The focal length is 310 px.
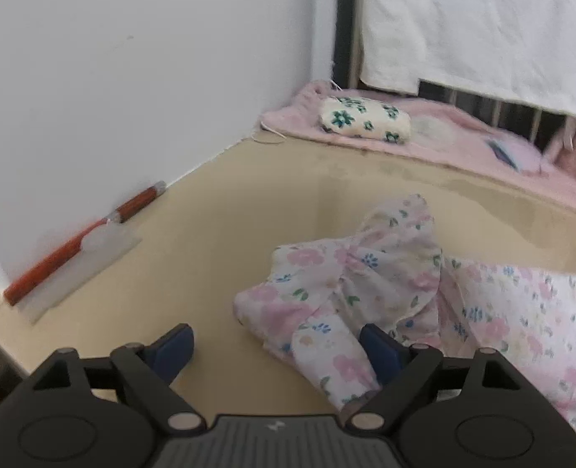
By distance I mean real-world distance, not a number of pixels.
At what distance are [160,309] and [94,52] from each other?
8.31 inches

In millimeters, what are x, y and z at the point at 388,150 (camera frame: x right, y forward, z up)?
(161, 470, 136)

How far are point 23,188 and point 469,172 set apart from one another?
575 mm

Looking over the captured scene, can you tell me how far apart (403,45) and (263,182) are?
0.532m

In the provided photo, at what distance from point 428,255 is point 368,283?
4.3 cm

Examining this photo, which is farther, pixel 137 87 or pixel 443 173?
pixel 443 173

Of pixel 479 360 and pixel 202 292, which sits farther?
pixel 202 292

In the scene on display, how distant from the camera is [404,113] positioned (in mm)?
466

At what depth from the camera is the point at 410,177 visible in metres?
0.402

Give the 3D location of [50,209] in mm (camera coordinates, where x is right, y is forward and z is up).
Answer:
(-177, 182, 22)

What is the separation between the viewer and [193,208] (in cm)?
29.0

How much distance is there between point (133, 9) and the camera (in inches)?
8.07

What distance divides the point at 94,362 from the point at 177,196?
253 mm

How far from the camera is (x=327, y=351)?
0.412 ft

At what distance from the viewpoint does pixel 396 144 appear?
486 mm

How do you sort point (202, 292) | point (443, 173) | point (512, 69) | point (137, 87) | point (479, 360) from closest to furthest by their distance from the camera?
point (479, 360), point (202, 292), point (137, 87), point (443, 173), point (512, 69)

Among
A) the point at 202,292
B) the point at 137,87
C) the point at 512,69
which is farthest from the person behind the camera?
the point at 512,69

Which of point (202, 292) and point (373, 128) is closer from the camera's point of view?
point (202, 292)

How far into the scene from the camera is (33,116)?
0.148 metres

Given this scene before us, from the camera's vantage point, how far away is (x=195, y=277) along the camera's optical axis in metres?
0.205

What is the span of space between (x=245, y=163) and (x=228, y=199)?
116mm

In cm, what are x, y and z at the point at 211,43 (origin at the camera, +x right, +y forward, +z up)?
(-10.2, 36.2, 26.5)

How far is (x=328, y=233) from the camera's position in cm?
26.2
